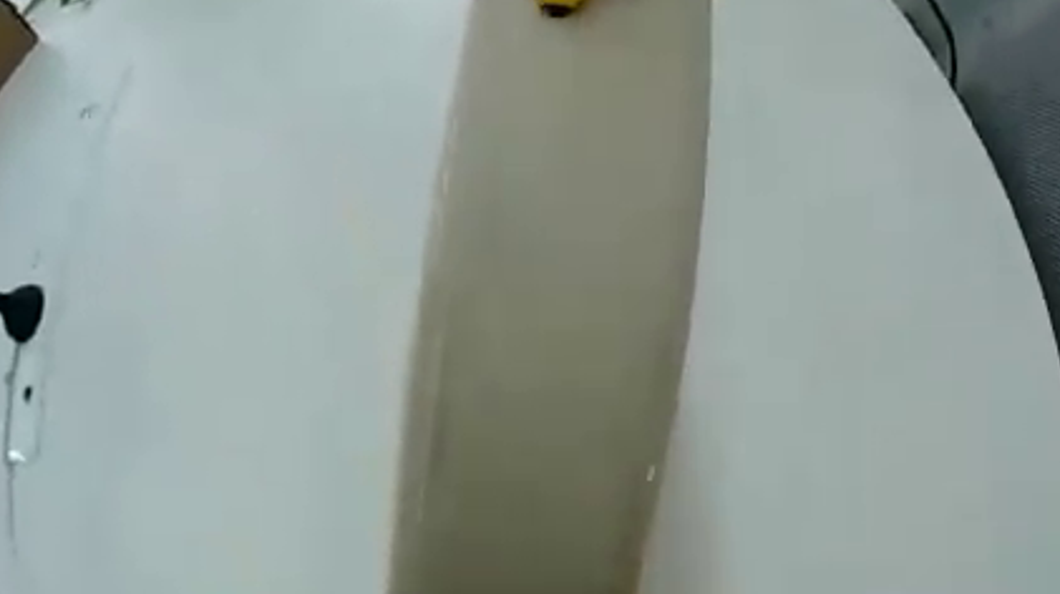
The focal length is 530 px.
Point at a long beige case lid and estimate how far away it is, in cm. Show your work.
Pixel: (555, 338)
Endpoints: (411, 351), (678, 385)
Apparent span = √((678 − 411)² + (385 − 351)²) = 269 px
Actual span ≈ 5.4 cm
Depth = focal length × actual span / apparent span = 530 × 5.4 / 269 = 10.6 cm
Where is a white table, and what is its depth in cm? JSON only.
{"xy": [195, 338], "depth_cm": 21.2}
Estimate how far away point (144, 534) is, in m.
0.190
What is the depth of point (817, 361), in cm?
19.0
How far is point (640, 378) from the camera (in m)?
0.102
